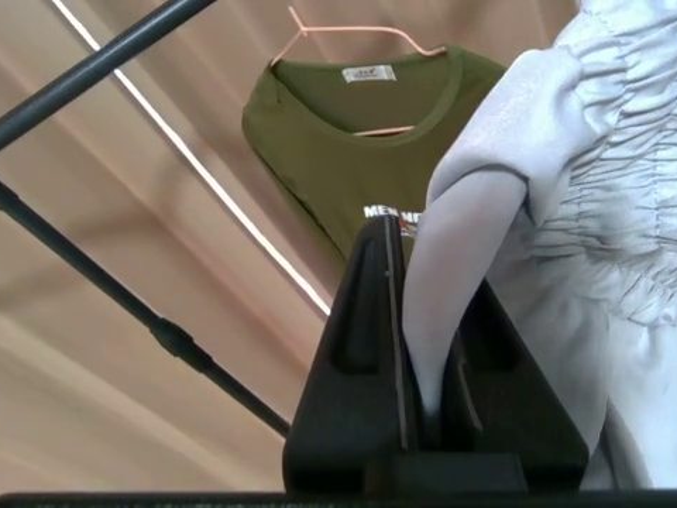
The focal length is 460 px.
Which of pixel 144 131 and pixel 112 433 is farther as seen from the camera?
pixel 112 433

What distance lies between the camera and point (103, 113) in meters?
0.606

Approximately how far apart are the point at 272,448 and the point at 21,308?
2.016 ft

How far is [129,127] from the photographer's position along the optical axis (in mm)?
622

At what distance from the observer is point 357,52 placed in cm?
64.6

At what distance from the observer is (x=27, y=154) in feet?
2.017

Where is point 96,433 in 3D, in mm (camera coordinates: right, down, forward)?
(-469, 352, 919)

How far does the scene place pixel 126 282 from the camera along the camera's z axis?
29.45 inches

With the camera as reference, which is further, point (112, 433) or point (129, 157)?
point (112, 433)

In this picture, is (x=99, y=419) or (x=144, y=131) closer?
(x=144, y=131)

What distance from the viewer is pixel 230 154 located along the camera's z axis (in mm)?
687

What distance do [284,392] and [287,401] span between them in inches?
0.94

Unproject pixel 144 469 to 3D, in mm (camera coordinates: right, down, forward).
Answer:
(-418, 468, 1015)

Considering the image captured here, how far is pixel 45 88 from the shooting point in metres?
0.482

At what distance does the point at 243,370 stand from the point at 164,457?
0.995 ft

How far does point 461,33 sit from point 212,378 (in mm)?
614

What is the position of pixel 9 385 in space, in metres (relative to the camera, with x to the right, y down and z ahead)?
(-0.552, 0.223, 0.803)

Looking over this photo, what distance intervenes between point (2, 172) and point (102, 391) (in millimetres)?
436

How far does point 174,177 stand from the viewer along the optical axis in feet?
2.219

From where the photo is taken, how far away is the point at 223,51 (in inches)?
23.83

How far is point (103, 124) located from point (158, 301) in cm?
30.1
